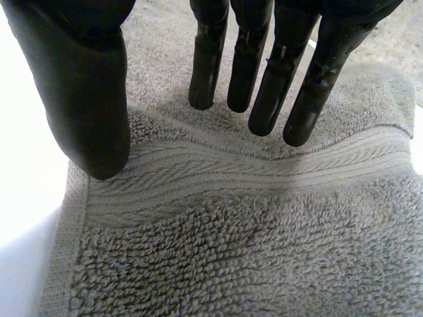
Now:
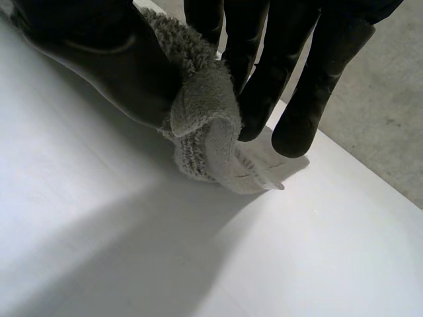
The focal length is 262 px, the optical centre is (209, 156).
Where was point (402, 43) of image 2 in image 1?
out of view
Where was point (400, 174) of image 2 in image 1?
out of view
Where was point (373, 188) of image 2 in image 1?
out of view
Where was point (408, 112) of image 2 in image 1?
out of view
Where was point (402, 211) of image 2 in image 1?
out of view
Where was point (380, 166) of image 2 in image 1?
out of view
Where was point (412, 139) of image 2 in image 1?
out of view
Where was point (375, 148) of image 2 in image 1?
out of view
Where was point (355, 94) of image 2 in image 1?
out of view
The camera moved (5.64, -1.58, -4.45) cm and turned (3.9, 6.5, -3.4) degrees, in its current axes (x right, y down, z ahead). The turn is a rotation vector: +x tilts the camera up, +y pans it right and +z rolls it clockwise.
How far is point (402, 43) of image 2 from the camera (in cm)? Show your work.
Same point in image 1: out of view, so can't triangulate
Depth ≈ 50.9 cm
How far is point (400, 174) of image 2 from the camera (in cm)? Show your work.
Same point in image 1: out of view, so can't triangulate
Depth ≈ 57.1 cm
